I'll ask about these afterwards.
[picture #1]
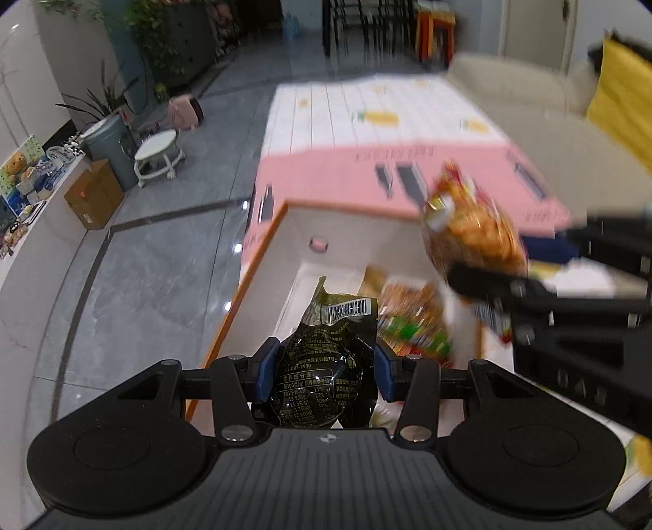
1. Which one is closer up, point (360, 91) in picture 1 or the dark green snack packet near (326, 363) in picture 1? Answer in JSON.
{"value": "dark green snack packet near (326, 363) in picture 1"}
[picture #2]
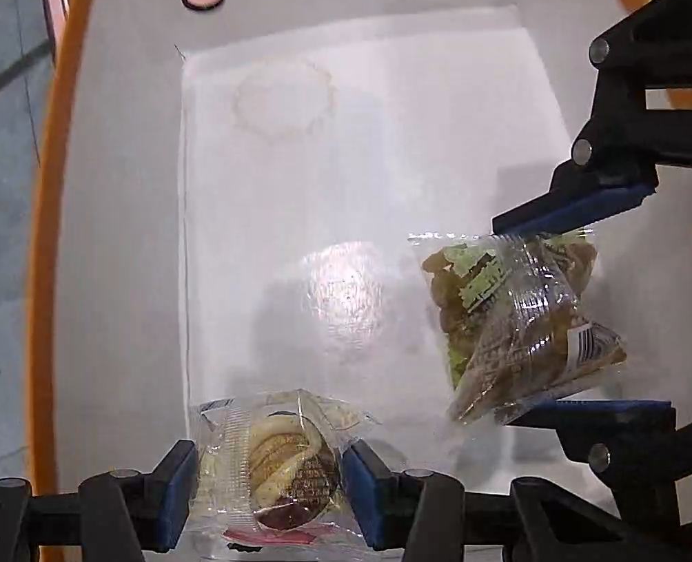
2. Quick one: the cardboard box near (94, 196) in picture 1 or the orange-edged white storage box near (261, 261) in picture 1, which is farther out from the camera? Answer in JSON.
{"value": "cardboard box"}
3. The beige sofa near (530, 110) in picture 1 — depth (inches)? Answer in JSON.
{"value_in": 24.7}
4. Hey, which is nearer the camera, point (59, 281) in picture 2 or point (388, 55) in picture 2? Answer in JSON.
{"value": "point (59, 281) in picture 2"}
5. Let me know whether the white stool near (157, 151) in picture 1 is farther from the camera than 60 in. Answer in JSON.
{"value": false}
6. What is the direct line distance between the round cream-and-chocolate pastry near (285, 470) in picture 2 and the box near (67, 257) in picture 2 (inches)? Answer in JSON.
{"value_in": 3.5}
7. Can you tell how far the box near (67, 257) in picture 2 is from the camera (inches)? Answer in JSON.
{"value_in": 5.4}
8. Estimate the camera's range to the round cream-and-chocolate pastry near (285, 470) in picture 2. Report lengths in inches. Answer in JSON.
{"value_in": 5.2}
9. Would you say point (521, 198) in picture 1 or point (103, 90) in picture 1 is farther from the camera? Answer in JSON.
{"value": "point (103, 90) in picture 1"}
